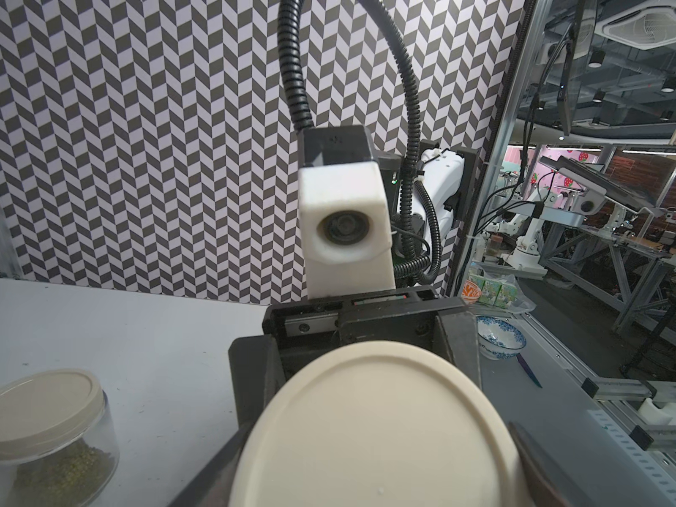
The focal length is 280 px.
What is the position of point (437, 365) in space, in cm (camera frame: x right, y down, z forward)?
(2.9, 3.1, 7.9)

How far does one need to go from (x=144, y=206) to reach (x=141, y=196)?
2.0 cm

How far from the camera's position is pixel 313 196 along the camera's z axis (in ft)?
0.339

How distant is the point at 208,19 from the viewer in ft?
1.756

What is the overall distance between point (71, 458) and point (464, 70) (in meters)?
0.787

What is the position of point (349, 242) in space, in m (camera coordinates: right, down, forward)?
(0.006, -0.004, 0.118)

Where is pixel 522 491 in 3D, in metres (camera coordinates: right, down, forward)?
(0.047, 0.056, 0.065)

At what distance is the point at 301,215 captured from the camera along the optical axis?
0.347ft

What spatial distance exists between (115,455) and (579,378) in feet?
2.603

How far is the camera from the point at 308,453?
0.233 ft

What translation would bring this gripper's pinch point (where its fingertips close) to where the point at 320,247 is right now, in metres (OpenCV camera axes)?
(-0.015, -0.057, 0.025)

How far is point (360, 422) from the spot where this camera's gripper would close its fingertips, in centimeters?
2.2

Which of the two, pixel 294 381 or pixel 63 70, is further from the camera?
pixel 63 70

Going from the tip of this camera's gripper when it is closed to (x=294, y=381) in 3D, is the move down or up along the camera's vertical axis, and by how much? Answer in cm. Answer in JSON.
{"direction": "up", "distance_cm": 2.1}

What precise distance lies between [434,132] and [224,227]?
50.6 cm

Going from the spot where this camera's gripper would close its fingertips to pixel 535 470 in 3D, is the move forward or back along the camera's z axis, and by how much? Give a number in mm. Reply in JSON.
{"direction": "back", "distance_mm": 29}

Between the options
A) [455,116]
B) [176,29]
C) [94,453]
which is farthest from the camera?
[455,116]

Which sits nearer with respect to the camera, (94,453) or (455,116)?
(94,453)

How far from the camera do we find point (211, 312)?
603mm

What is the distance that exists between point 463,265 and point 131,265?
0.784 meters

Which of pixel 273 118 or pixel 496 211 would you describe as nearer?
pixel 273 118

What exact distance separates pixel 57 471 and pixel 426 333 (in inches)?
13.47

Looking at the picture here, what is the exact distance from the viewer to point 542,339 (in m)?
0.673

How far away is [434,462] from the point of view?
6.9 centimetres

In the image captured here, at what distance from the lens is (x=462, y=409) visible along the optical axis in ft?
0.245

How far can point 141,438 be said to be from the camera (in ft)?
1.169

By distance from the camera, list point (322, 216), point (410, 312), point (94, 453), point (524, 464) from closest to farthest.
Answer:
point (524, 464) < point (322, 216) < point (410, 312) < point (94, 453)
